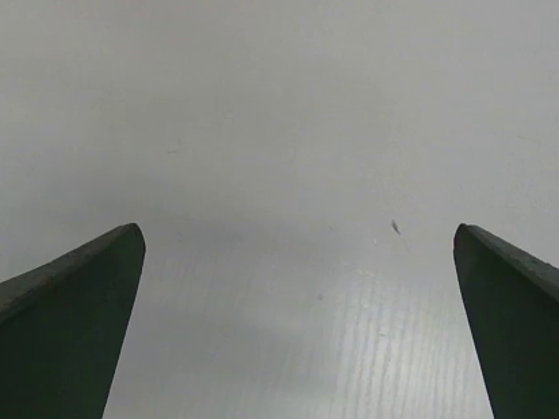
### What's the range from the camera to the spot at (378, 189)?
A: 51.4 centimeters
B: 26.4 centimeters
B

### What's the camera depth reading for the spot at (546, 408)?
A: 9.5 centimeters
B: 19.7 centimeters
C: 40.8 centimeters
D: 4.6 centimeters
A

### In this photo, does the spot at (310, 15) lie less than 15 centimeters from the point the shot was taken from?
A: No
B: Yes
A

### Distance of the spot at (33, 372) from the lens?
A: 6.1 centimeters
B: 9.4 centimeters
B

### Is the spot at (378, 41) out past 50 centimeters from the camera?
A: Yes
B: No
B

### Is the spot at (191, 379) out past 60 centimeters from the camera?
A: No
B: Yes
A

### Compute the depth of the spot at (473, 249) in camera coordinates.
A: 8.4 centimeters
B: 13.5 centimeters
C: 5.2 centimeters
B

